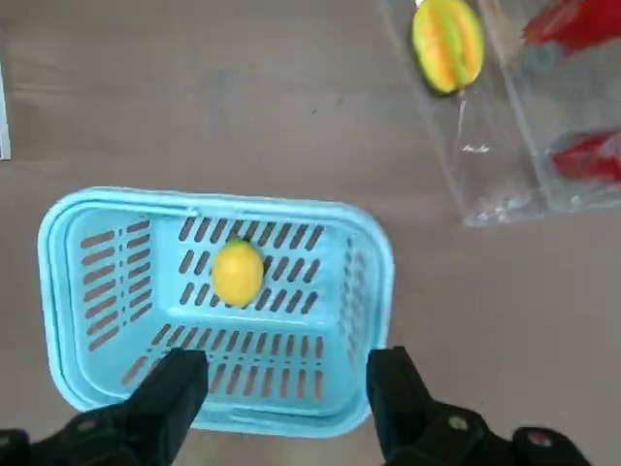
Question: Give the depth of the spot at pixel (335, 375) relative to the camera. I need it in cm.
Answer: Approximately 42.9 centimeters.

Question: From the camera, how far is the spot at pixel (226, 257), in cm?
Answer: Approximately 46.8 centimeters.

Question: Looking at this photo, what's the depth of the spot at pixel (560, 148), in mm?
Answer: Approximately 387 millimeters.

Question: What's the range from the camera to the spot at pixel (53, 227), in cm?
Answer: Approximately 33.4 centimeters.

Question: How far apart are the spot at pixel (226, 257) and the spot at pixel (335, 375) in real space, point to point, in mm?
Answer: Approximately 192 millimeters.

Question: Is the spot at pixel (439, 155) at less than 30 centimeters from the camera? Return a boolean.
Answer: False

